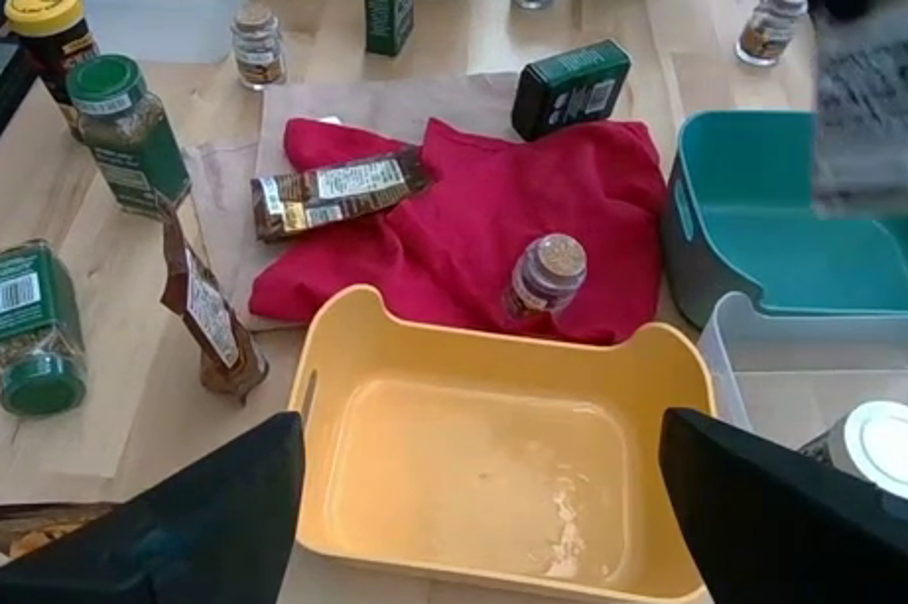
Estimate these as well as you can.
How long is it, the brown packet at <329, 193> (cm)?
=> 12.7 cm
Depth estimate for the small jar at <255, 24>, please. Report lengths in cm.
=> 51.2 cm
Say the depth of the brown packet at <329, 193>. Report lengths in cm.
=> 44.9 cm
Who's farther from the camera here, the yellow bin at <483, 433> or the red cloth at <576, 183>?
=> The red cloth
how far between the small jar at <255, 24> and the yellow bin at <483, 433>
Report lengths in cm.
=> 37.5 cm
